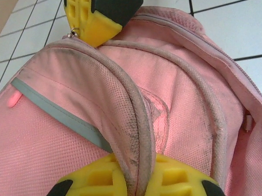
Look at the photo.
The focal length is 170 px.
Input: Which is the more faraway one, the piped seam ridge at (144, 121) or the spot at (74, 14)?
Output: the spot at (74, 14)
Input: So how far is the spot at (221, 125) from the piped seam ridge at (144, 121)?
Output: 4 cm
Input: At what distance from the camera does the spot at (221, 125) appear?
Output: 9 cm
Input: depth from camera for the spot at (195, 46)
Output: 13 cm
